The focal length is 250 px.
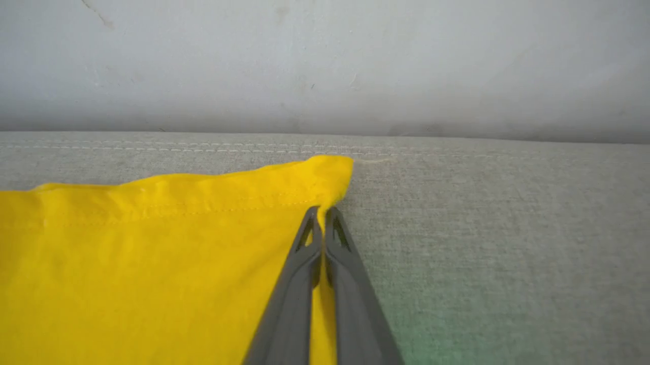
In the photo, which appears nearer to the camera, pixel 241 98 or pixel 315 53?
pixel 315 53

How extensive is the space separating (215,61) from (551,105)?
0.263 metres

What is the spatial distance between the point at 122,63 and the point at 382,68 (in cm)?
18.9

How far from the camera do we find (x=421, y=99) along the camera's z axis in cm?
19.5

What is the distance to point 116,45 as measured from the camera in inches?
6.60

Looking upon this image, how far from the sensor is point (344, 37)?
163mm

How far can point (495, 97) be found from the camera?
19.3 centimetres

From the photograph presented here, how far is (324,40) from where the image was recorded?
0.164 m

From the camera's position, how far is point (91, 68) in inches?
7.10

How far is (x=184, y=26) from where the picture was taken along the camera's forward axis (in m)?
0.159

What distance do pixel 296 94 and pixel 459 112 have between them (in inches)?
5.25

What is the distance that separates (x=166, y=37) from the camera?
6.46 inches

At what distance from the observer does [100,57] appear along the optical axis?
6.82 inches

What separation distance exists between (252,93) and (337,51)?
0.240 feet

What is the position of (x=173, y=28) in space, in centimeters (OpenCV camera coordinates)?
(-9.8, -9.9, 16.0)

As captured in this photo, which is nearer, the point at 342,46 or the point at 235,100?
the point at 342,46

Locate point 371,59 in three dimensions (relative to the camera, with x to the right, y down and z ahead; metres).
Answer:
(0.033, -0.084, 0.172)

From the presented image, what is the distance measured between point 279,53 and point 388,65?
0.076m

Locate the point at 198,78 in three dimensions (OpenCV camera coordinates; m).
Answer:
(-0.094, -0.077, 0.187)

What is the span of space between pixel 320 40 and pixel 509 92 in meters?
0.150

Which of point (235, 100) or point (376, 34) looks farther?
point (235, 100)
